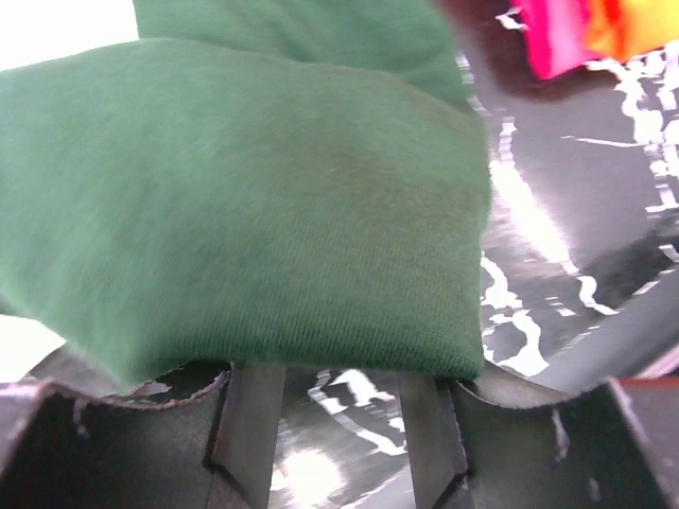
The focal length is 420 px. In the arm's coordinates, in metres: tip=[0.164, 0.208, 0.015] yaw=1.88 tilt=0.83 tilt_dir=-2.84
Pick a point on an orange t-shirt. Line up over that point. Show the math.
Orange t-shirt: at (626, 29)
Where the gripper would land: (338, 313)
Error right in the image ~ 0.090 m
Error up in the image ~ 0.091 m
Image right, in the arm's axes = (cos(yaw), sin(yaw)) = (cos(1.88), sin(1.88)) = (-0.304, 0.953)
Image up, in the arm's axes = (-sin(yaw), cos(yaw)) = (-0.953, -0.304)
Move = error right * image right + error up * image up = 0.090 * (-0.304, 0.953) + 0.091 * (-0.953, -0.304) = (-0.114, 0.058) m
New position = tip + move = (0.164, 0.208) + (-0.114, 0.058) = (0.050, 0.266) m
Distance to move = sqrt((-0.114)**2 + 0.058**2) = 0.128 m
Lined up before the move (within 0.02 m)? 0.128 >= 0.02, so no
